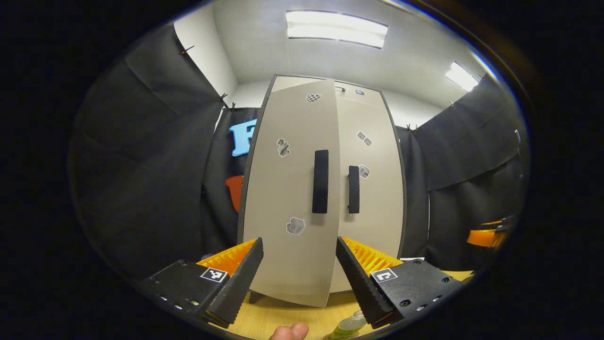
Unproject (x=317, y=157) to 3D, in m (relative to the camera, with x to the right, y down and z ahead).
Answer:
(0.028, -0.041, 0.347)

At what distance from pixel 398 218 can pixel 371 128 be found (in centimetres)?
36.0

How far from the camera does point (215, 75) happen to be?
138.3 cm

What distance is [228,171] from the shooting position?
100.4 cm

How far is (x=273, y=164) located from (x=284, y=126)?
5.19 inches

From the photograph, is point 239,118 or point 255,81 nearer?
point 239,118

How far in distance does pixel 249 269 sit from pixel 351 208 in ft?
0.99

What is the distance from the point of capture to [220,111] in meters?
1.14

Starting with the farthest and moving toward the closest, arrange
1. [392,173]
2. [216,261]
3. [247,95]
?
[247,95] → [392,173] → [216,261]

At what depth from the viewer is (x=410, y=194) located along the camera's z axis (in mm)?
976

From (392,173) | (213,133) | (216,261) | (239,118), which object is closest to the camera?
(216,261)

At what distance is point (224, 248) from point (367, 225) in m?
0.97

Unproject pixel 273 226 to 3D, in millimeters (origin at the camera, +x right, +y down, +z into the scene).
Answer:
(-75, 146, 336)

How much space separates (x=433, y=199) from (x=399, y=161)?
2.871ft

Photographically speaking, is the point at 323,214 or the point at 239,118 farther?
the point at 239,118

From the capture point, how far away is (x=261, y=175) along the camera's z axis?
392mm

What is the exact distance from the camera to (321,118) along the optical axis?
1.266ft

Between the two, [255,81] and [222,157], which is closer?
[222,157]

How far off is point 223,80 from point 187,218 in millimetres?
2215

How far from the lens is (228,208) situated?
0.92 metres

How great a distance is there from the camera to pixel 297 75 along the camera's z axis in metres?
0.57

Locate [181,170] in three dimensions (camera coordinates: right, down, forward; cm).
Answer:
(-71.6, -1.3, 66.7)

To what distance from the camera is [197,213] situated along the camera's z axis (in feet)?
2.46
